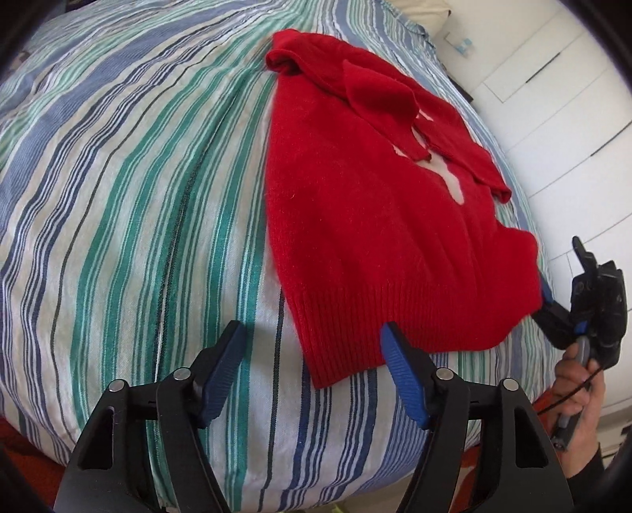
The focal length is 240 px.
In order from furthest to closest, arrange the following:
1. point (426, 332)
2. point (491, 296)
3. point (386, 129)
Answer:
point (386, 129)
point (491, 296)
point (426, 332)

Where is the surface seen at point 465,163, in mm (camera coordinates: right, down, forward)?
(227, -148, 289)

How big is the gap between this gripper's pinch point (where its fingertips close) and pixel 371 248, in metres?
0.056

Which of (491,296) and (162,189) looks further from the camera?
(491,296)

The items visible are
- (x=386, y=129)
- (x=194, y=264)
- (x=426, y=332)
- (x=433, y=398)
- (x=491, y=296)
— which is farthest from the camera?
(x=386, y=129)

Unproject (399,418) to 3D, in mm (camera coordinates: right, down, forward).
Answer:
(55, 100, 125)

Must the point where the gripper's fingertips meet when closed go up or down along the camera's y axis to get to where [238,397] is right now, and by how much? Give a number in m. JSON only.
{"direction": "down", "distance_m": 0.028}

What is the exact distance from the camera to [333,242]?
0.453 feet

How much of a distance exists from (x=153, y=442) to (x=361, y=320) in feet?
0.418

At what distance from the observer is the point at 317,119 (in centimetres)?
18.3

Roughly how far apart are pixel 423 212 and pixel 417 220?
0.014 meters

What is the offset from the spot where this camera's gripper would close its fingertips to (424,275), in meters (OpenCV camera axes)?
(0.073, -0.026, 0.017)

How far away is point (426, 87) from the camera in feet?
1.416

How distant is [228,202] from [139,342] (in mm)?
90

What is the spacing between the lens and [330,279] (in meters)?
0.129

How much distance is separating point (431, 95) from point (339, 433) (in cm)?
48.3

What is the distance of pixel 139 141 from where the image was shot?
4.62 inches

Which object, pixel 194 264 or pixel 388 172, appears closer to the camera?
pixel 194 264

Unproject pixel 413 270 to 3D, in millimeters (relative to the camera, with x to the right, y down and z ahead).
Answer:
(64, 5, 144)

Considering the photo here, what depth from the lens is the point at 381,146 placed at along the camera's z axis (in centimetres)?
19.2

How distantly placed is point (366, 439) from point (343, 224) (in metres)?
0.131

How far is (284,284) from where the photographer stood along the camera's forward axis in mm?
122

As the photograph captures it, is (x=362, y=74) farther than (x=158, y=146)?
Yes

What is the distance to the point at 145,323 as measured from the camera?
0.301 ft

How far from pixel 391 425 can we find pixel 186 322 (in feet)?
0.436

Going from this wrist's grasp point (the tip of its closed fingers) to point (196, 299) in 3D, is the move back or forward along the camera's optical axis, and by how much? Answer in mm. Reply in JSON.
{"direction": "back", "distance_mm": 25}

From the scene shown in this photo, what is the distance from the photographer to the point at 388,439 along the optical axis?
0.391ft
